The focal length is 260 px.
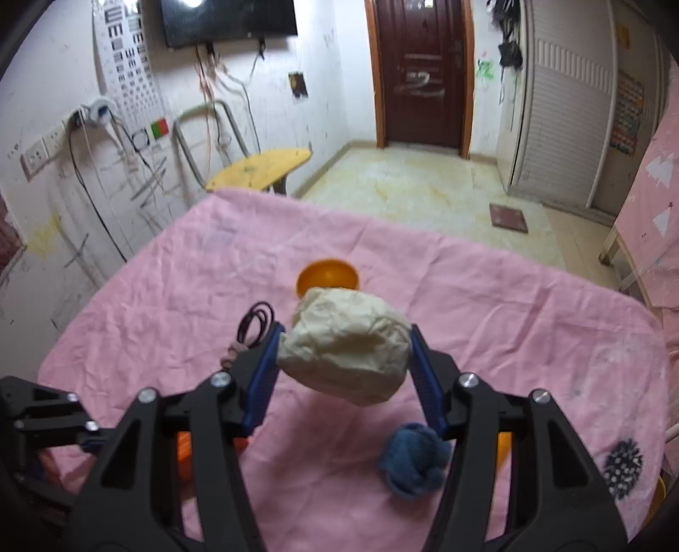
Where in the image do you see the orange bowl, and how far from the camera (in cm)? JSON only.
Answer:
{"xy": [328, 276], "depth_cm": 17.5}

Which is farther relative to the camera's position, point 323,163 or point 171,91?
point 323,163

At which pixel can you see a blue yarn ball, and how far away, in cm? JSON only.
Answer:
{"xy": [414, 461], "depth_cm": 8.3}

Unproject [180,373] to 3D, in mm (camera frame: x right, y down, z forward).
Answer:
(-111, 71, 142)

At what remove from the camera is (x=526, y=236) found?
4.244 feet

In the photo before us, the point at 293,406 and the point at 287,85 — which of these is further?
the point at 287,85

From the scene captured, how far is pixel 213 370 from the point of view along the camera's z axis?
14.5 centimetres

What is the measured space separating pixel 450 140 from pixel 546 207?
3.564 ft

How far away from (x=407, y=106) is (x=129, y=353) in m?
2.54

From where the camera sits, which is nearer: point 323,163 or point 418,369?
point 418,369

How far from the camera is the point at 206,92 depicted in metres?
0.82

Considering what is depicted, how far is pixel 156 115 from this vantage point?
645mm

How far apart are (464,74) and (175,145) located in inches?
87.08

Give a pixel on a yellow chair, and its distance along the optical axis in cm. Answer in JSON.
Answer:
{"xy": [259, 170], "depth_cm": 88.5}

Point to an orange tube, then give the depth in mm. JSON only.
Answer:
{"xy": [503, 450], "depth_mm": 87}

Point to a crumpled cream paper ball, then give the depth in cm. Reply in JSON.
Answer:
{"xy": [346, 346], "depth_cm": 9.2}

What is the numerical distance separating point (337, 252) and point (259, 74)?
1405 mm

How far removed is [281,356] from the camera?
9.4 cm

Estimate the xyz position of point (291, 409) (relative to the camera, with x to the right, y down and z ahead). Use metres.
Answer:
(-0.029, 0.078, 0.127)

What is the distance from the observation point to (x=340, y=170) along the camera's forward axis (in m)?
2.08

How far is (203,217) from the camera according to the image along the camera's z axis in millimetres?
280

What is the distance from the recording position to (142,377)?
137mm
